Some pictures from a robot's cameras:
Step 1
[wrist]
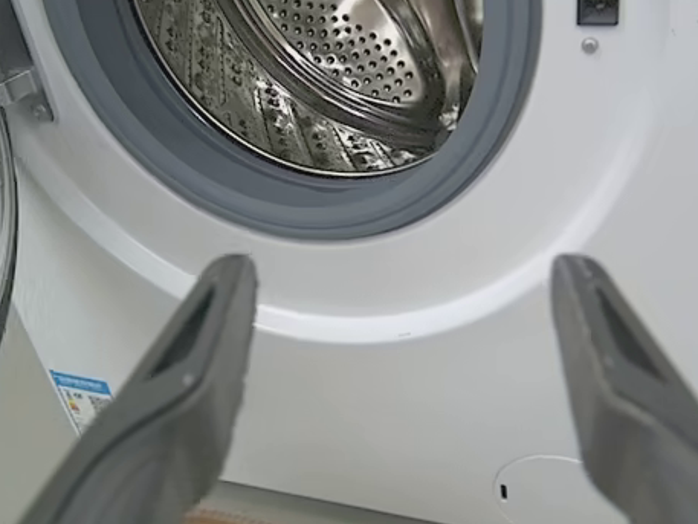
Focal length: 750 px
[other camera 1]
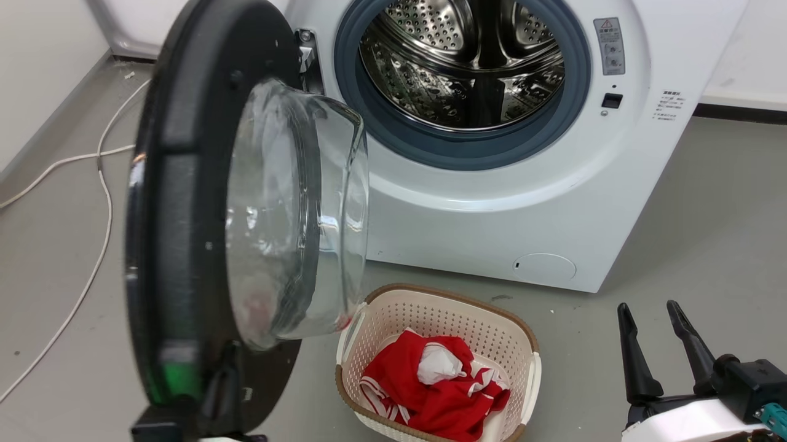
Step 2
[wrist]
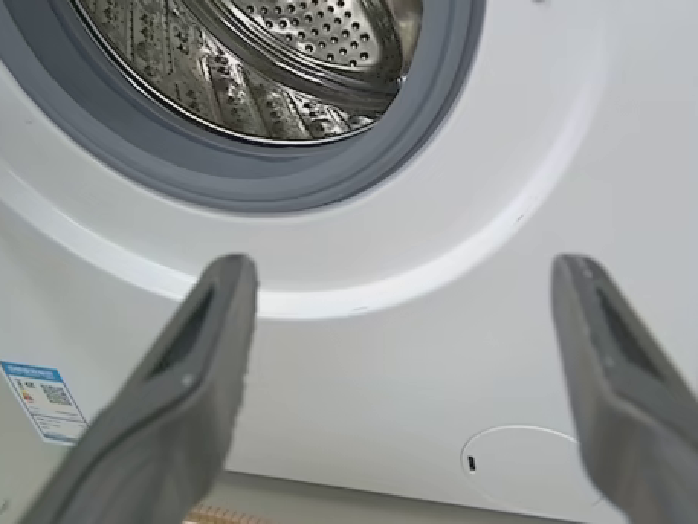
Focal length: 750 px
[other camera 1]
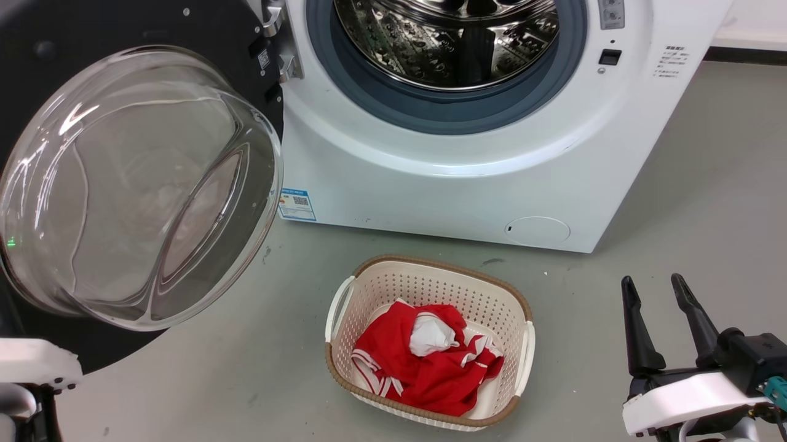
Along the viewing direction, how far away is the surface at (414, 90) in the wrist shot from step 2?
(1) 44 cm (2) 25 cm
(1)
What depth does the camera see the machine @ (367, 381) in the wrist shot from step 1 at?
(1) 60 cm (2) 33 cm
(1)
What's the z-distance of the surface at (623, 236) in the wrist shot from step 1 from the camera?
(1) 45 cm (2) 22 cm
(1)
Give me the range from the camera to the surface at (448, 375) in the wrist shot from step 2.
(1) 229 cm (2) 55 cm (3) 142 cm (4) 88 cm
(2)
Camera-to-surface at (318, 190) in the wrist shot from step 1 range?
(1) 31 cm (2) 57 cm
(2)
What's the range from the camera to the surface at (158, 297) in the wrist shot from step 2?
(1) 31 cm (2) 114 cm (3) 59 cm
(3)
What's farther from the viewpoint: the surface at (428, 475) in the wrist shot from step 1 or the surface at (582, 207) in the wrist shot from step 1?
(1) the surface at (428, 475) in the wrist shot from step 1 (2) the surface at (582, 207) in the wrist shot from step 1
(1)
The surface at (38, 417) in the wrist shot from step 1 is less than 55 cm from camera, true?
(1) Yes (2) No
(2)
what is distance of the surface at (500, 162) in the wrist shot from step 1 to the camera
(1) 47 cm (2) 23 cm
(1)
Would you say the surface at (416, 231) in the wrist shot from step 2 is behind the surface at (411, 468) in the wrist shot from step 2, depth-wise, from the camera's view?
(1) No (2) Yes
(1)
